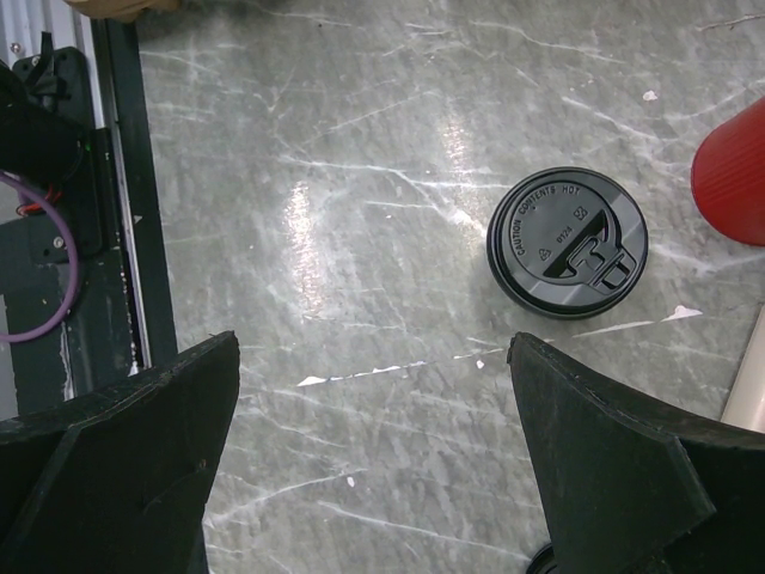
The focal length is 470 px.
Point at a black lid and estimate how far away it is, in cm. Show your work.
Pixel: (567, 239)
Endpoints: (498, 208), (638, 278)
Span in the image = √((638 − 498)² + (278 − 208)²) = 157 px
Real span ≈ 8.6 cm
Distance from the camera = focal length × real span ÷ span in the image = 470 × 8.6 ÷ 157 = 25.7 cm
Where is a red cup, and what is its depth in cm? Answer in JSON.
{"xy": [729, 162], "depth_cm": 32.3}
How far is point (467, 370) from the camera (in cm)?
38.0
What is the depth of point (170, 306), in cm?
41.8
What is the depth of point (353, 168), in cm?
40.6
